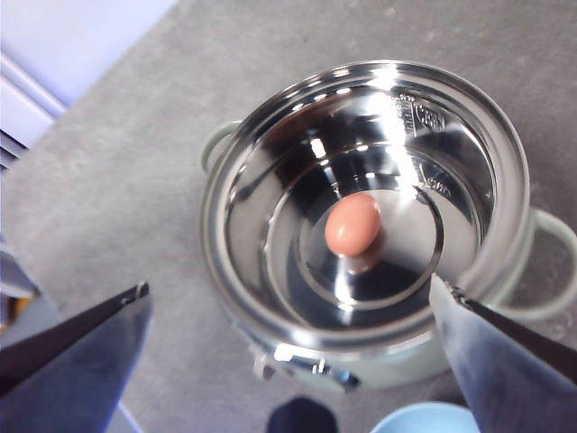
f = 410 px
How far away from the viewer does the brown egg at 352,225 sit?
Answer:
Approximately 13.0 in.
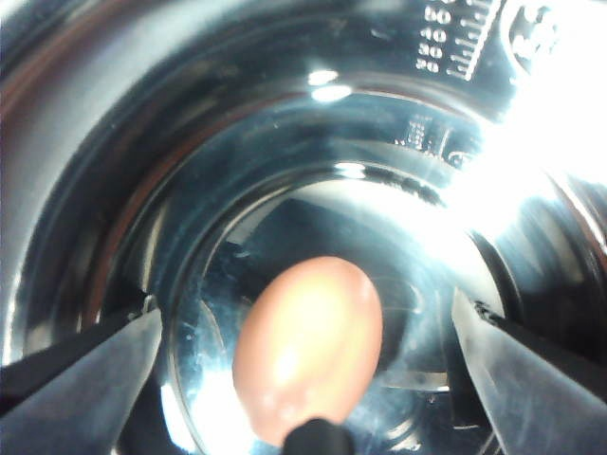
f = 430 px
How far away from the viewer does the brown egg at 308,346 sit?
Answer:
Approximately 4.4 in.
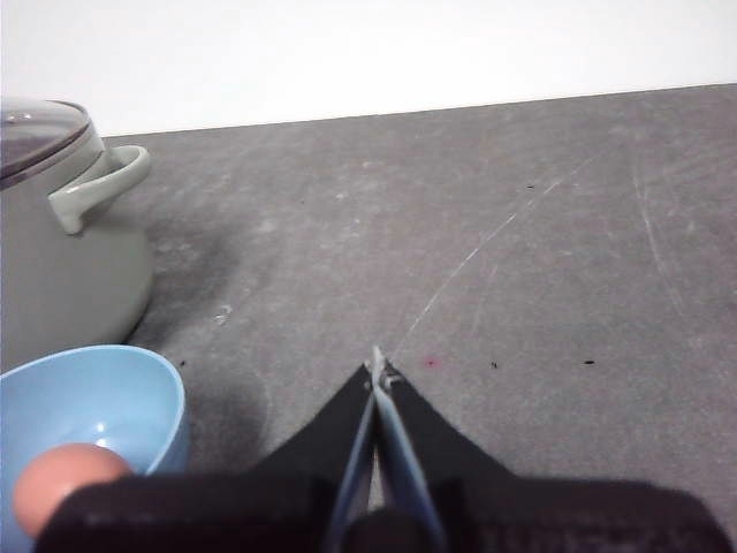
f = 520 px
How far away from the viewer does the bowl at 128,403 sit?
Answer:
Approximately 10.7 in.
